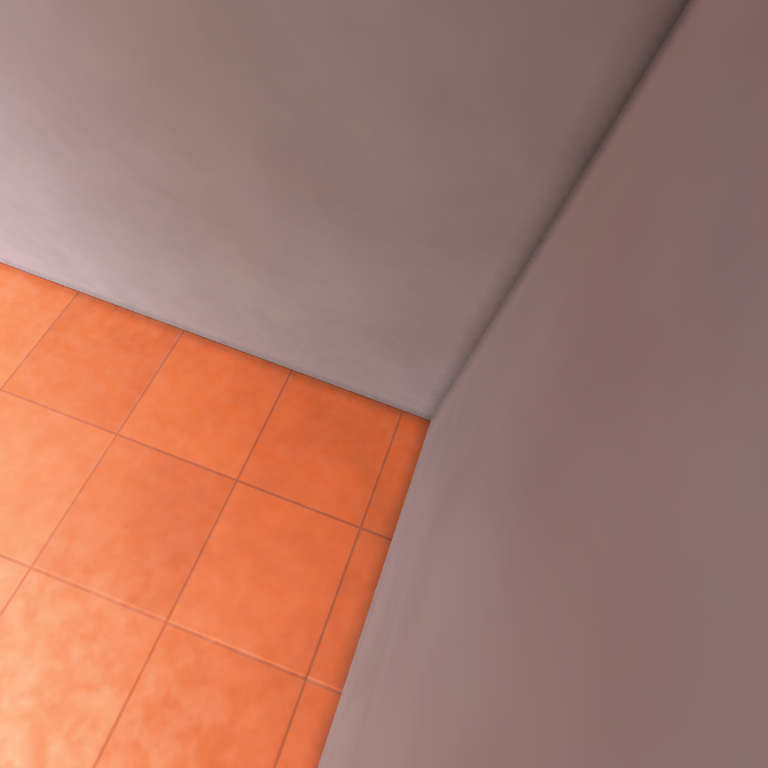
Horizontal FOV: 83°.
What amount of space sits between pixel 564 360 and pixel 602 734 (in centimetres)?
26.0

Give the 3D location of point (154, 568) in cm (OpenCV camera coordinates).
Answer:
(-63.4, 51.0, 119.9)

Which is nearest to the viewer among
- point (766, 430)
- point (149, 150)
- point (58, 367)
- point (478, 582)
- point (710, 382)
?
point (766, 430)

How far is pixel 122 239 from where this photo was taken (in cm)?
109.4

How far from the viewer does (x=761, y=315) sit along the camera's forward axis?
16.5 cm

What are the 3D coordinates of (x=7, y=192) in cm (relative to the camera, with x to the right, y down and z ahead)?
(-94.1, -47.9, 108.4)

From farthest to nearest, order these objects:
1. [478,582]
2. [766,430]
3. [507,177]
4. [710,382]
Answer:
[507,177] → [478,582] → [710,382] → [766,430]

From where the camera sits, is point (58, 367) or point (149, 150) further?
point (58, 367)

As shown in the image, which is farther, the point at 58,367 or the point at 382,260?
the point at 58,367

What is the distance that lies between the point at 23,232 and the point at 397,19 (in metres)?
1.316

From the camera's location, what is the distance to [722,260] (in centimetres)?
20.1

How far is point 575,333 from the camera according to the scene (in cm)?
36.2

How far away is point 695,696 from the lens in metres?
0.135

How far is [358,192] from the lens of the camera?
0.700 m

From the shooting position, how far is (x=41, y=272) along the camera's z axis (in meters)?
1.480

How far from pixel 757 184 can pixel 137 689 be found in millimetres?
1468

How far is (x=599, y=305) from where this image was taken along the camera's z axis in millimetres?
332

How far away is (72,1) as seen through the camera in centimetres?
58.1

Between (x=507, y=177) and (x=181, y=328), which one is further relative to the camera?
(x=181, y=328)

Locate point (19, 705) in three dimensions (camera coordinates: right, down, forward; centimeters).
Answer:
(-88.7, 78.2, 105.5)

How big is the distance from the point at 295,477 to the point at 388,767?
0.936 m

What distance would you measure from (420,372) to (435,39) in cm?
78.0

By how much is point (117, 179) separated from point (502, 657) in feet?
3.450
